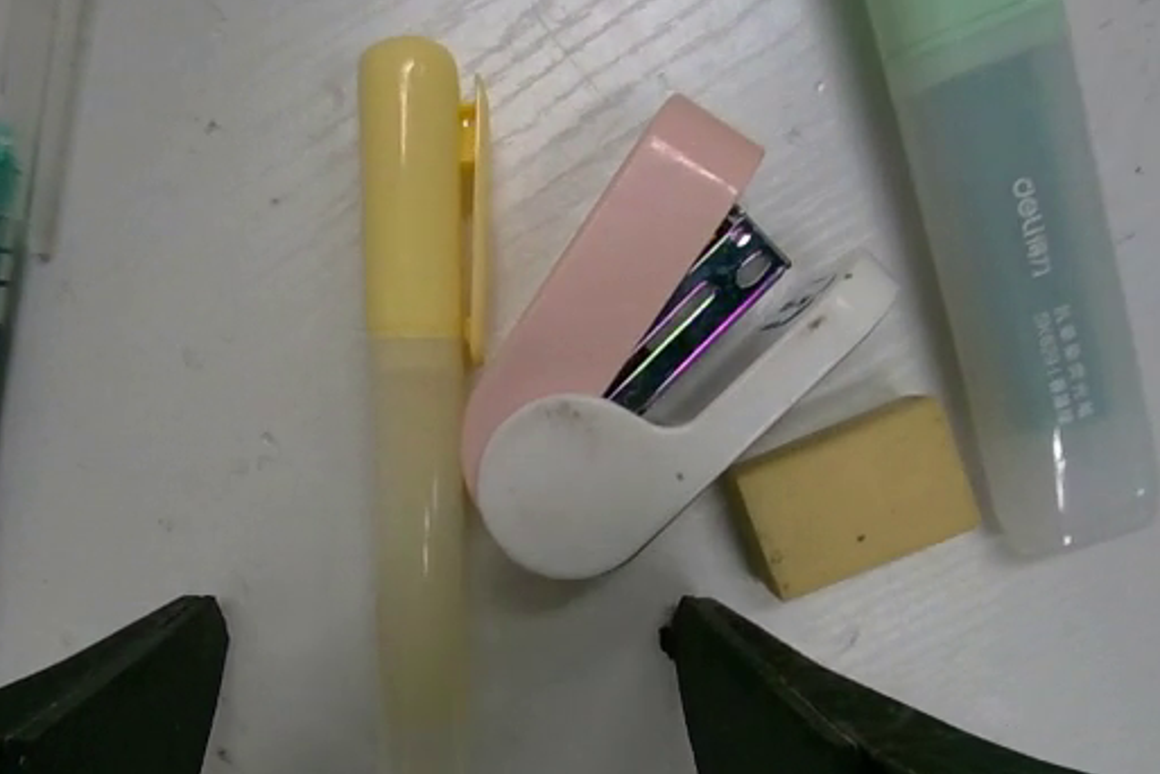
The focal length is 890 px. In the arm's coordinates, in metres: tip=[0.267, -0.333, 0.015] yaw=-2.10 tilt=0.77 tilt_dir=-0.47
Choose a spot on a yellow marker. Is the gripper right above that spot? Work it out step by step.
Yellow marker: pixel (421, 139)
Spot straight below the gripper: (446, 616)
Error right in the image ≈ -0.001 m
Error up in the image ≈ 0.071 m
Image right, in the arm's axes = (cos(yaw), sin(yaw)) = (cos(-2.10), sin(-2.10)) = (-0.505, -0.863)
Image up, in the arm's axes = (-sin(yaw), cos(yaw)) = (0.863, -0.505)
Move = error right * image right + error up * image up = -0.001 * (-0.505, -0.863) + 0.071 * (0.863, -0.505) = (0.062, -0.035) m
New position = tip + move = (0.267, -0.333) + (0.062, -0.035) = (0.329, -0.368) m
Distance to move = sqrt(0.062^2 + (-0.035)^2) = 0.071 m
Lined up (within 0.02 m)? 0.071 >= 0.02, so no
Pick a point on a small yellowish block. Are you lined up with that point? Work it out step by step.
Small yellowish block: pixel (864, 494)
Spot straight below the gripper: (446, 616)
Error right in the image ≈ 0.065 m
Error up in the image ≈ 0.022 m
Image right, in the arm's axes = (cos(yaw), sin(yaw)) = (cos(-2.10), sin(-2.10)) = (-0.505, -0.863)
Image up, in the arm's axes = (-sin(yaw), cos(yaw)) = (0.863, -0.505)
Move = error right * image right + error up * image up = 0.065 * (-0.505, -0.863) + 0.022 * (0.863, -0.505) = (-0.014, -0.067) m
New position = tip + move = (0.267, -0.333) + (-0.014, -0.067) = (0.253, -0.400) m
Distance to move = sqrt((-0.014)^2 + (-0.067)^2) = 0.068 m
Lined up (within 0.02 m)? 0.068 >= 0.02, so no
